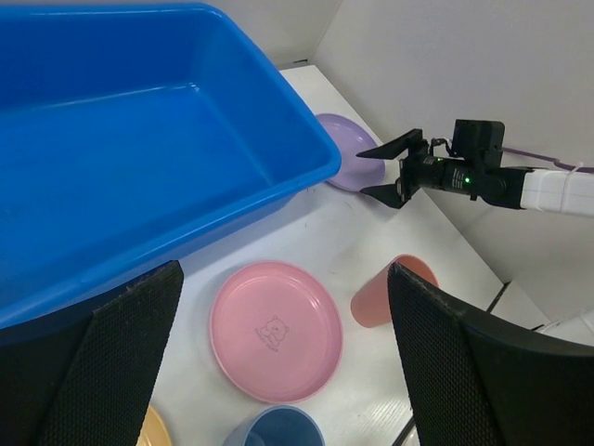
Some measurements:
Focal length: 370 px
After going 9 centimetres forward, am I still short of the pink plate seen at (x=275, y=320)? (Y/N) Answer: Y
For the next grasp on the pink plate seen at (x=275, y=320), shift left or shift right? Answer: left
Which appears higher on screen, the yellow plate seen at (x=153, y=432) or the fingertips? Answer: the fingertips
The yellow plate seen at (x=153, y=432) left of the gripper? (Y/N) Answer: Y
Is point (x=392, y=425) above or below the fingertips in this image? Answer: below
